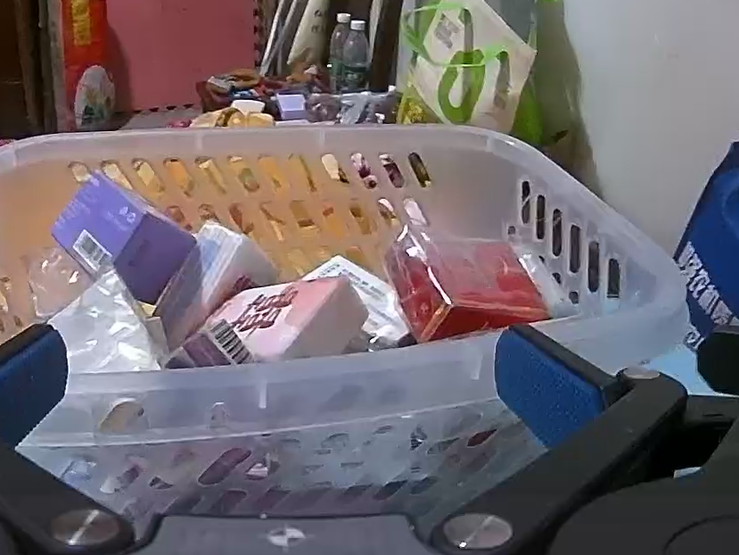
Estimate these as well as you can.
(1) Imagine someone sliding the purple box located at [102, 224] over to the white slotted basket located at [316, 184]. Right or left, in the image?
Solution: right
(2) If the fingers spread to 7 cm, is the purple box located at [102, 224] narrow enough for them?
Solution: yep
